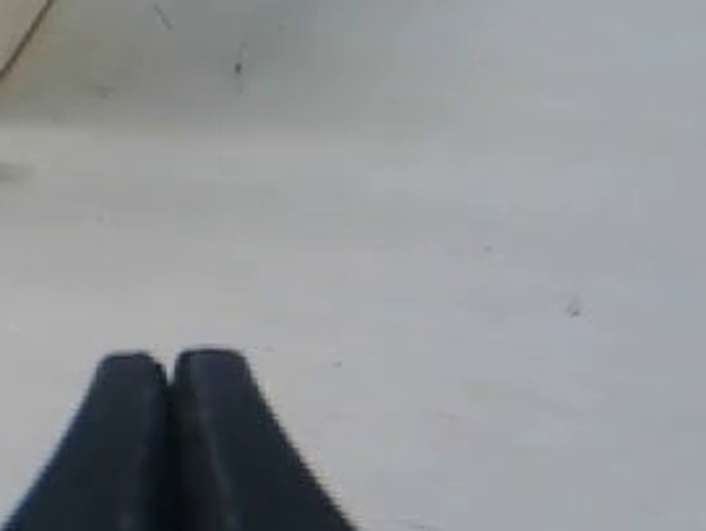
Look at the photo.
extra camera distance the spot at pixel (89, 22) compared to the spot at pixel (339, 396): 17 cm
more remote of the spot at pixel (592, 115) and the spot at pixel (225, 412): The spot at pixel (592, 115)
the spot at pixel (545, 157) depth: 49 cm
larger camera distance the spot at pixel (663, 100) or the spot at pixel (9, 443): The spot at pixel (663, 100)
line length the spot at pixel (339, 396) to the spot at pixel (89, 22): 25 cm
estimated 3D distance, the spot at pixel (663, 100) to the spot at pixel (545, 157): 7 cm
